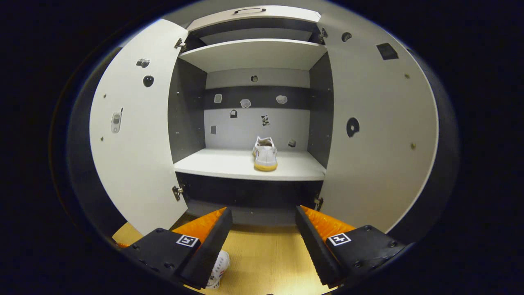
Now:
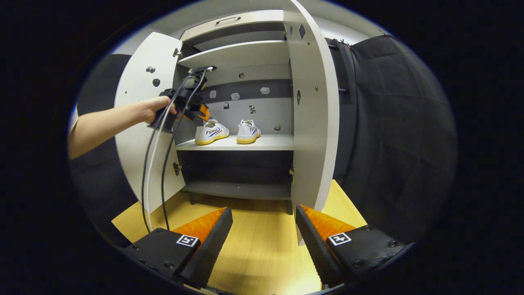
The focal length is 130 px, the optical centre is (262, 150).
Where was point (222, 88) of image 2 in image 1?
[229, 92]
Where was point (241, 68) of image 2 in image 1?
[254, 70]
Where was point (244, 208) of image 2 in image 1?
[255, 231]
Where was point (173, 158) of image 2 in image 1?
[171, 180]
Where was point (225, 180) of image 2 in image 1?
[234, 203]
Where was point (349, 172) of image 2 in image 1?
hidden
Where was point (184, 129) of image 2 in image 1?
[183, 142]
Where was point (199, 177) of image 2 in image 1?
[201, 198]
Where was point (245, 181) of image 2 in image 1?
[256, 205]
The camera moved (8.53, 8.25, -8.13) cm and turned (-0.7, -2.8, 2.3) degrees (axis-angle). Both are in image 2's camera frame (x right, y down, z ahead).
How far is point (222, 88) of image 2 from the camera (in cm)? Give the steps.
Match in image 1: (229, 92)
Lens distortion: too large to triangulate
Depth ≈ 61.8 cm
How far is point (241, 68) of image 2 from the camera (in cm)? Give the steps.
Match in image 1: (254, 70)
Lens distortion: too large to triangulate
Depth ≈ 57.3 cm
